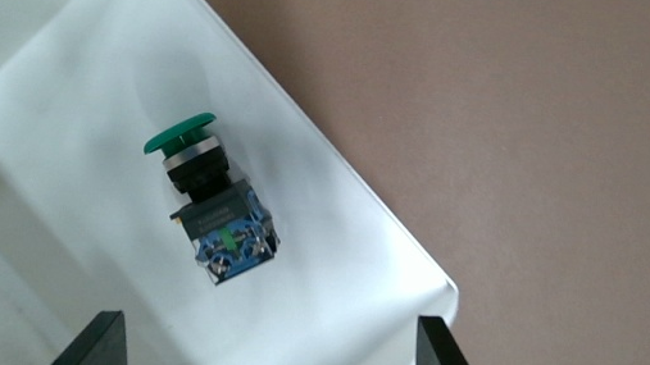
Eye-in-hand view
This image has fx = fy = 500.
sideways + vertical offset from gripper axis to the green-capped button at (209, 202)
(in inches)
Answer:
It's 1.4in left and 1.0in up.
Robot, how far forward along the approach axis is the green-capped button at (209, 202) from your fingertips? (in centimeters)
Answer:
That'd be 7.6cm.
